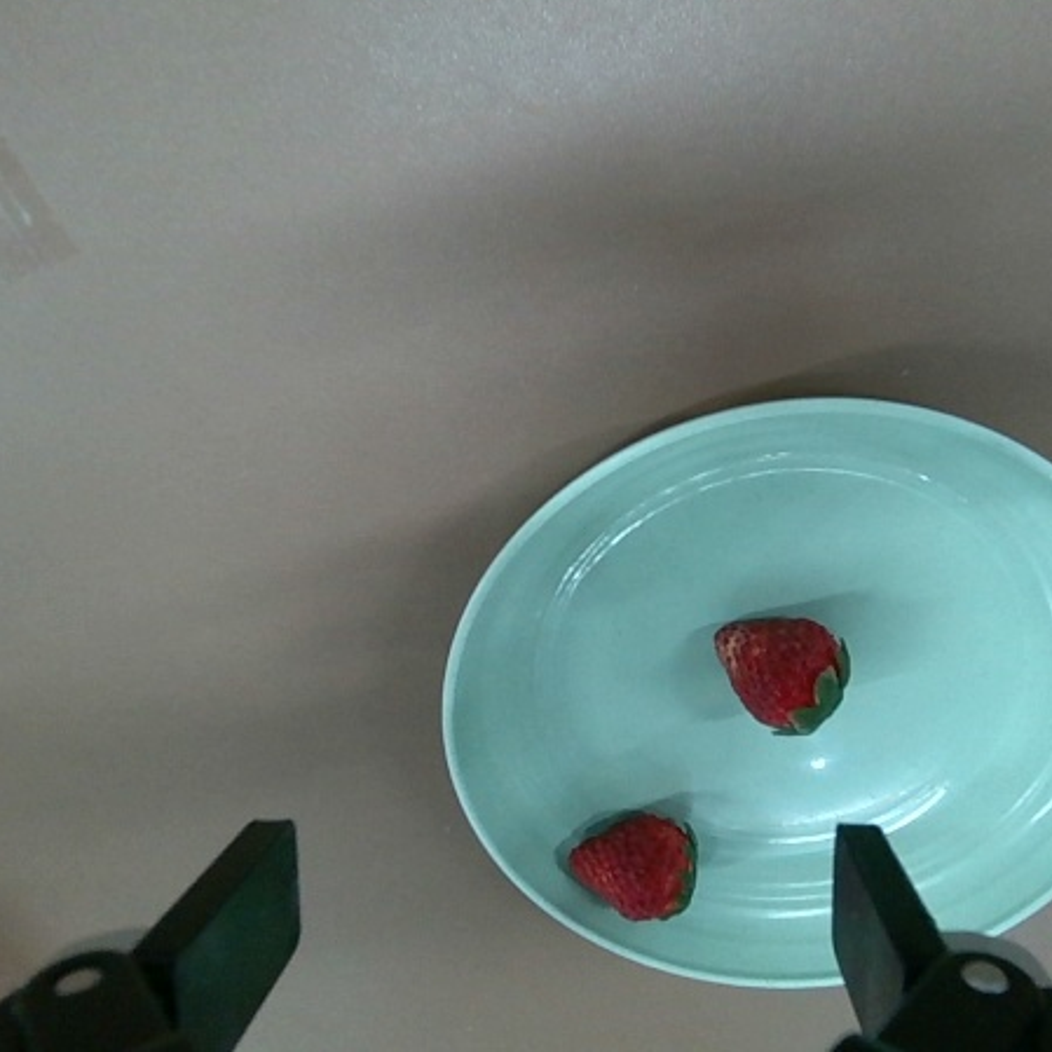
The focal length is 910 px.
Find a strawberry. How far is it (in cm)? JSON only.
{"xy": [788, 664], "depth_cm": 23.9}
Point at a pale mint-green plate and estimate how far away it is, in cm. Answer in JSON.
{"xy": [996, 729], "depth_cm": 27.1}
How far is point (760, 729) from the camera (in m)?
0.28
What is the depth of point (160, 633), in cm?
27.2
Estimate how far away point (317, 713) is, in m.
0.28
